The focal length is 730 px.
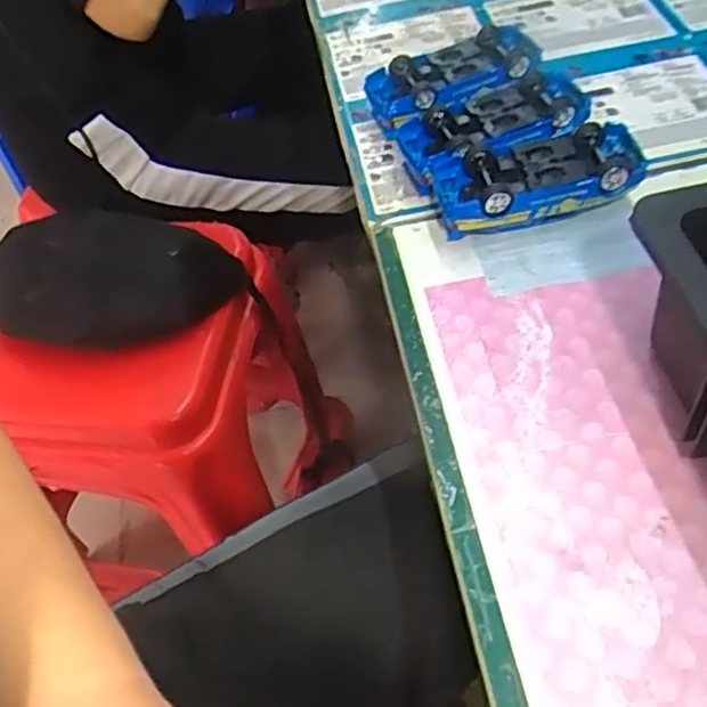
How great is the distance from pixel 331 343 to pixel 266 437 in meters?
0.420

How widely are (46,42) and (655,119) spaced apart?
62.7cm

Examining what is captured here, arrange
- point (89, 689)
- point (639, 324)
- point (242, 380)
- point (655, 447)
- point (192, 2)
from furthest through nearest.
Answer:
1. point (192, 2)
2. point (242, 380)
3. point (639, 324)
4. point (655, 447)
5. point (89, 689)

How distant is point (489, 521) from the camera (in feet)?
1.229

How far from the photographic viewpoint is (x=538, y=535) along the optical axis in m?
0.365

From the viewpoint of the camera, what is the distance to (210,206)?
972mm

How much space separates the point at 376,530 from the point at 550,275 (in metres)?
0.212

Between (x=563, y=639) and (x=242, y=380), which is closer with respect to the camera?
(x=563, y=639)

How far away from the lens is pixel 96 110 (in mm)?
843

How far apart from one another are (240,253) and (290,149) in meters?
0.341

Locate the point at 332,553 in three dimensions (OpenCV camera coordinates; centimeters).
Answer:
(-1.5, 13.9, 50.4)

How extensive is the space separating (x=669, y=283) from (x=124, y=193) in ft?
2.392

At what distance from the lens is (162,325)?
72.9 centimetres

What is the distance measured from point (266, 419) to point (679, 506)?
99.6 cm

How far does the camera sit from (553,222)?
504 mm

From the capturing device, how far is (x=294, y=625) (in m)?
0.485

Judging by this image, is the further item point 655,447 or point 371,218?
point 371,218

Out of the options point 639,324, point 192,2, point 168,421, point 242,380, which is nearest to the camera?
point 639,324

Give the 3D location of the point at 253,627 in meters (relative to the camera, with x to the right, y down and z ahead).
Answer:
(-0.066, 0.181, 0.479)

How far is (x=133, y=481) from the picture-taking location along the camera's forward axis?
0.732 m

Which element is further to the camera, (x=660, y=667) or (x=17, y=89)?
(x=17, y=89)

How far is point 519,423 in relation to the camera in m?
0.406

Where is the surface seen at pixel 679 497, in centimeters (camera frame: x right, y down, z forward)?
(16.7, 7.4, 37.2)
